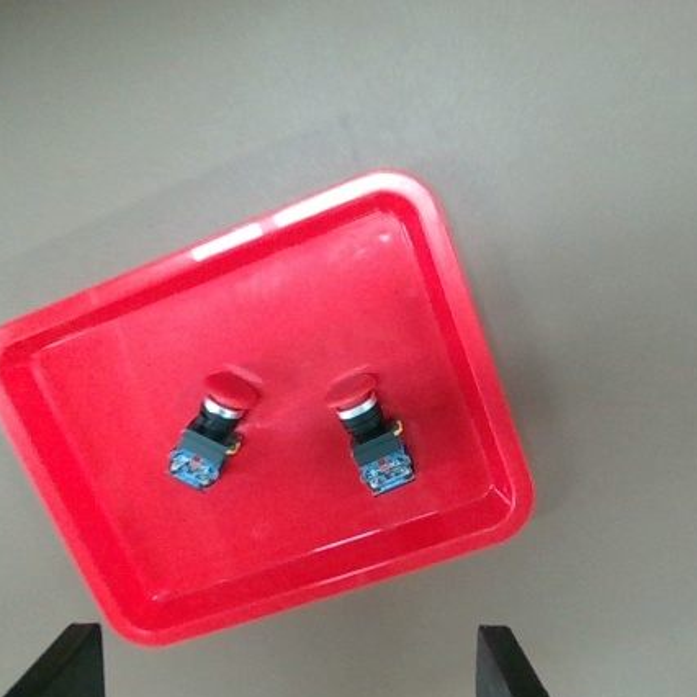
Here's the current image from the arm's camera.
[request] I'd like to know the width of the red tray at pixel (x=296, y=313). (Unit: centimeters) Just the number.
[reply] 33.2
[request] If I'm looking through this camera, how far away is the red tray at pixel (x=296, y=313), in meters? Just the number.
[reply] 0.436
